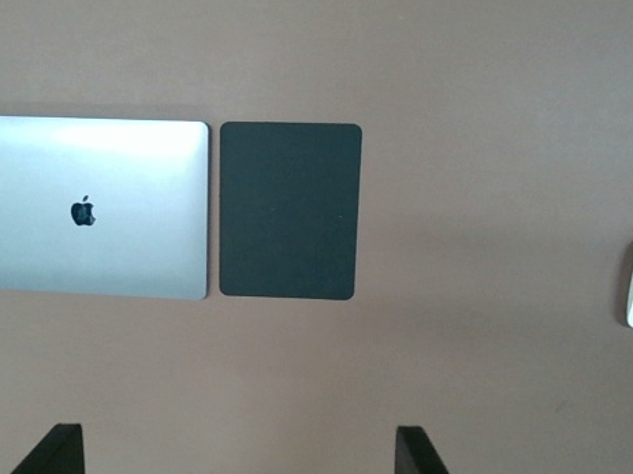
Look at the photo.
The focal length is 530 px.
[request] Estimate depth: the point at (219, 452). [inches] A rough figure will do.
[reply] 27in, roughly.
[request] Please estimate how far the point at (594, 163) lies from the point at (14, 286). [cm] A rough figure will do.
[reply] The distance is about 71cm.
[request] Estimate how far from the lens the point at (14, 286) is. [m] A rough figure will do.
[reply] Close to 0.63m.
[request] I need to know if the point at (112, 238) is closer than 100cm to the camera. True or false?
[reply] true
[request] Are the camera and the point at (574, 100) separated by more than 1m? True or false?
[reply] false
